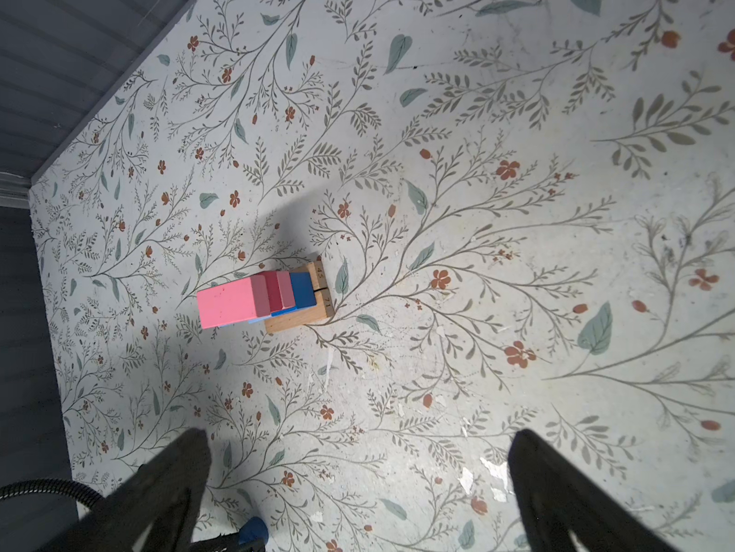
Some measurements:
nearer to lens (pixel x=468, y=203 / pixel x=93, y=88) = Pixel x=468, y=203.
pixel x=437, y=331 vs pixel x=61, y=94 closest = Pixel x=437, y=331.
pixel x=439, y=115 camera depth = 248 millimetres.
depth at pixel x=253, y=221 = 334 millimetres.
